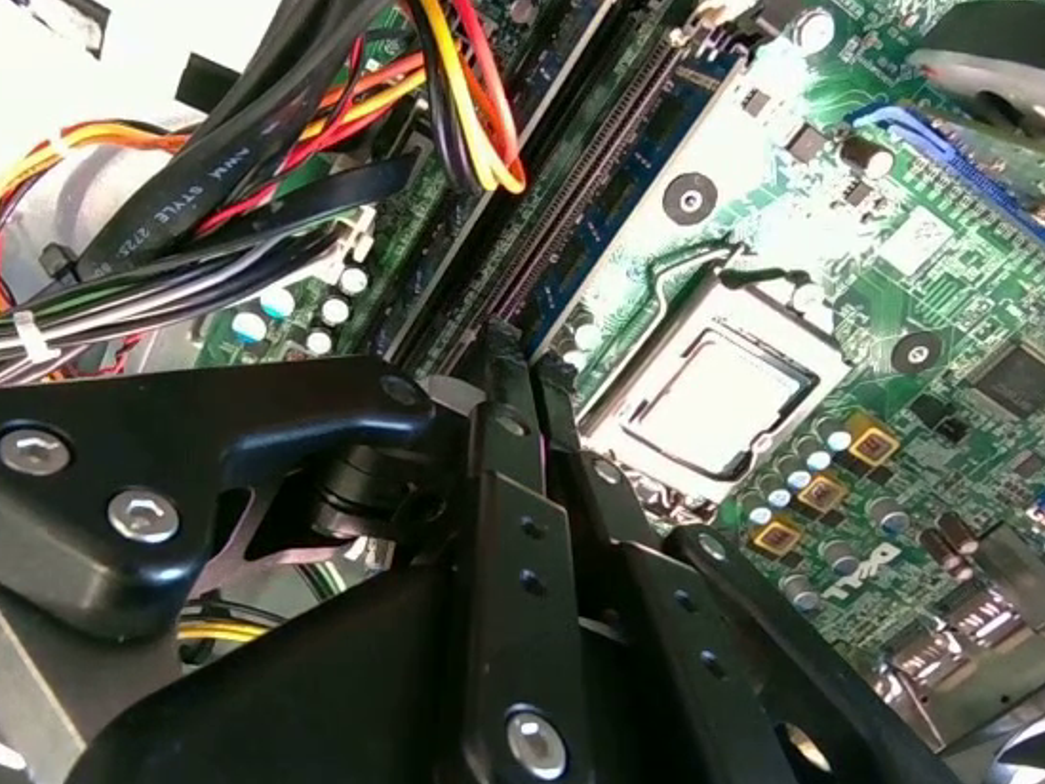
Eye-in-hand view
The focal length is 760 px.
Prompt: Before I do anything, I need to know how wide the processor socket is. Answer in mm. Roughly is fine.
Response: Approximately 54 millimeters.

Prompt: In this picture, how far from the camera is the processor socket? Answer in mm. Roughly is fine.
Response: Approximately 188 millimeters.

